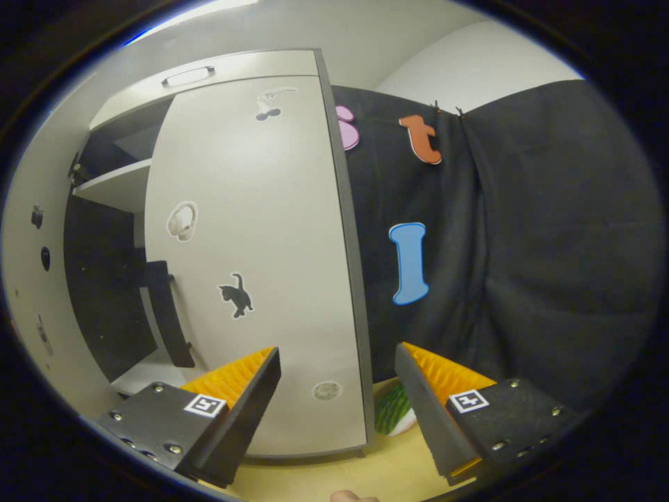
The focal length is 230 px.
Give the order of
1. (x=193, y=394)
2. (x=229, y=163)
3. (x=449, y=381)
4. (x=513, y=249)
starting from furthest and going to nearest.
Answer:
1. (x=513, y=249)
2. (x=229, y=163)
3. (x=449, y=381)
4. (x=193, y=394)

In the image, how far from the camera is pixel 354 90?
0.696 m

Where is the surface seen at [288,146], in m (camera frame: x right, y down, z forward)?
(-0.056, -0.144, 0.241)

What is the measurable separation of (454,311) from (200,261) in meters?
0.846

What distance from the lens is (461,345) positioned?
30.00 inches

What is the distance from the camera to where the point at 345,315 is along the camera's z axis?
0.249 meters

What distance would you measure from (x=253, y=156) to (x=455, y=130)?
39.72 inches

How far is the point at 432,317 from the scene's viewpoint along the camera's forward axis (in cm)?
72.1

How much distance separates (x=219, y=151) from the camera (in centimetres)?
21.8

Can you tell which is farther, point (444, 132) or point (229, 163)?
point (444, 132)

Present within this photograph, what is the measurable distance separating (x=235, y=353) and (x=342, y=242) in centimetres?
19.1

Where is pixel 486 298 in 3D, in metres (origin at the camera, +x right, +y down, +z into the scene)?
(0.645, 0.224, 0.780)

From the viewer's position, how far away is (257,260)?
226mm

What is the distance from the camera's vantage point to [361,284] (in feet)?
0.837

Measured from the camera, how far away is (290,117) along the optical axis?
244mm

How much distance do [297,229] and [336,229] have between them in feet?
0.143

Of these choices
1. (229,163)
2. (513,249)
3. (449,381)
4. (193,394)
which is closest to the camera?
(193,394)

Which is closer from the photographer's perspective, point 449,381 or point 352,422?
point 449,381

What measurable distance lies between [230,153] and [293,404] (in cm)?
36.5

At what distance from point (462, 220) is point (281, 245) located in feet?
2.489

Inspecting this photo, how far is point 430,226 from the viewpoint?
0.721 metres

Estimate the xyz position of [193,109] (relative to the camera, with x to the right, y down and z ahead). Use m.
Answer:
(-0.196, -0.224, 0.207)
